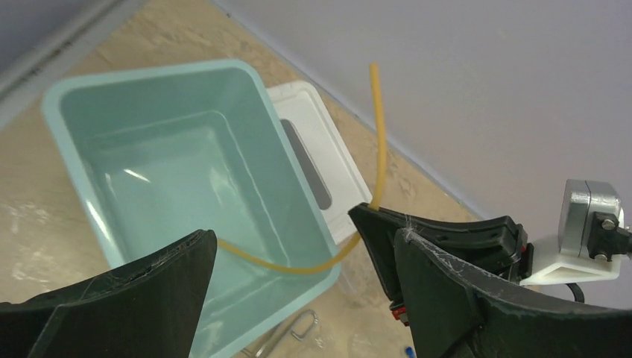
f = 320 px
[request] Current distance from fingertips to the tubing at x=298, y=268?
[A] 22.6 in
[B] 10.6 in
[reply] B
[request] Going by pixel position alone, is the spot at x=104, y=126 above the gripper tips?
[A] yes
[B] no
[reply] A
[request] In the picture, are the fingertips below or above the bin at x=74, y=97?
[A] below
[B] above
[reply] A
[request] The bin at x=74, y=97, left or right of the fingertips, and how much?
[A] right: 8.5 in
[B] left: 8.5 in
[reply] B
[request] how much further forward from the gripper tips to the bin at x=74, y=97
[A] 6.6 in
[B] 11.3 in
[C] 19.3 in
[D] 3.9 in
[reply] A
